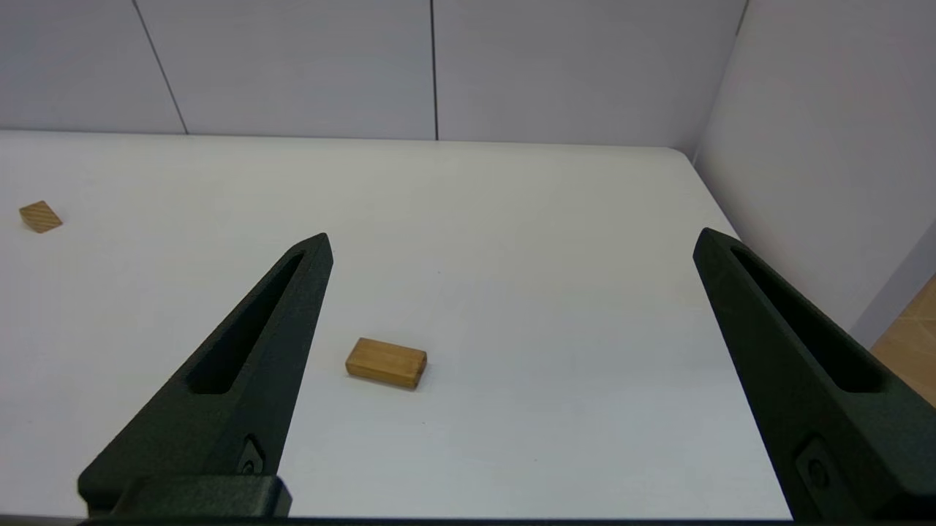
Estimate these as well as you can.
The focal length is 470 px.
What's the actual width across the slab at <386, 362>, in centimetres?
3 centimetres

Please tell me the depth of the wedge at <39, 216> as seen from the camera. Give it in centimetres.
51 centimetres

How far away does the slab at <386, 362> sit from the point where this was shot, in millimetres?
340 millimetres

